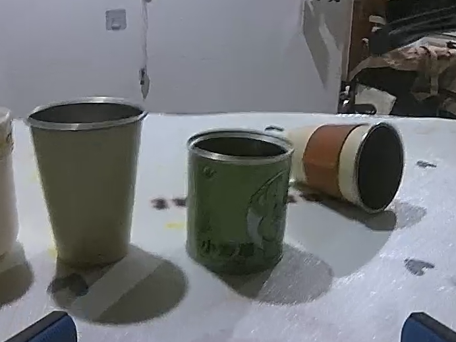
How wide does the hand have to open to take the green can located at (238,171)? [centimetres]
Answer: Approximately 6.8 cm.
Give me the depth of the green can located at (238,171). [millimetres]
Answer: Approximately 309 mm.
